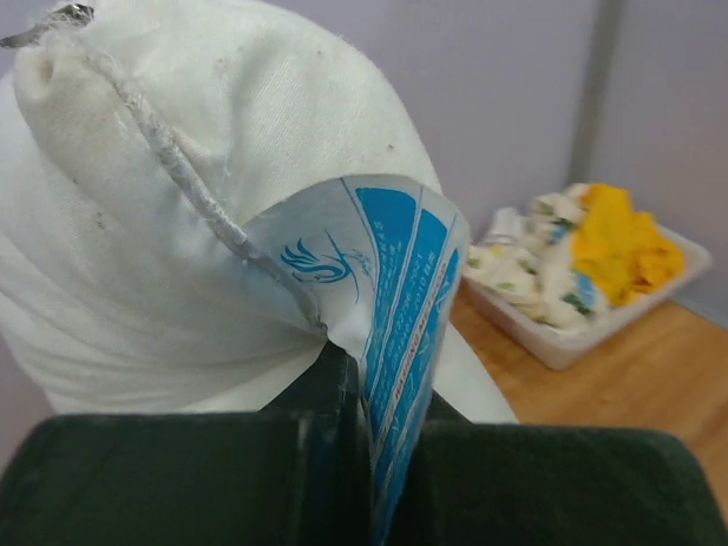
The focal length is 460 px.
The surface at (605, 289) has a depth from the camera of 67.9 cm.
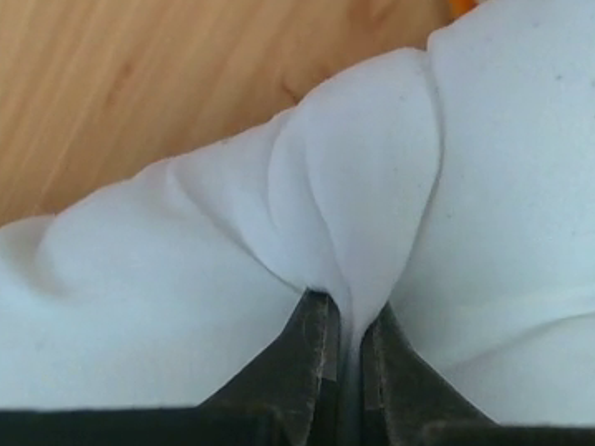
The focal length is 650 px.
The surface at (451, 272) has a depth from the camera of 14.7 cm.
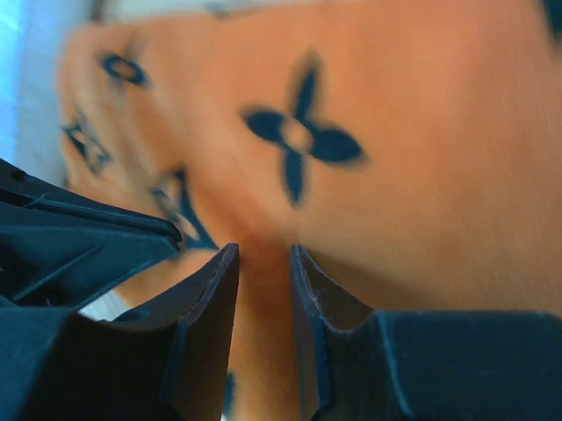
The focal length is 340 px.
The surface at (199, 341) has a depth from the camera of 7.3 cm.
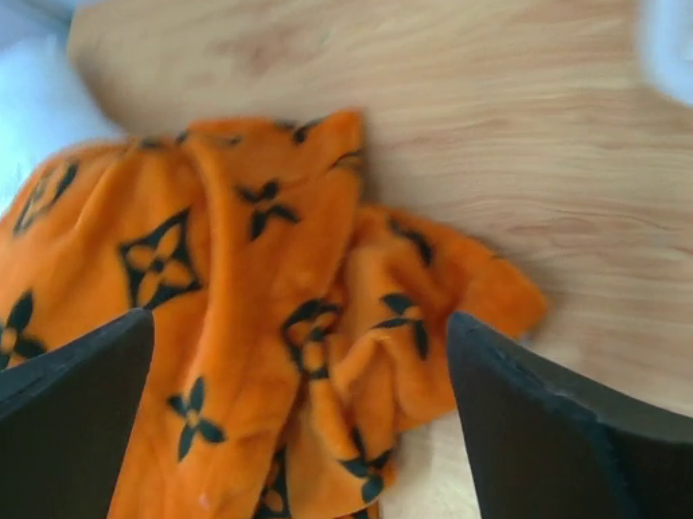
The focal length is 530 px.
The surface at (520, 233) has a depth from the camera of 36.2 cm.
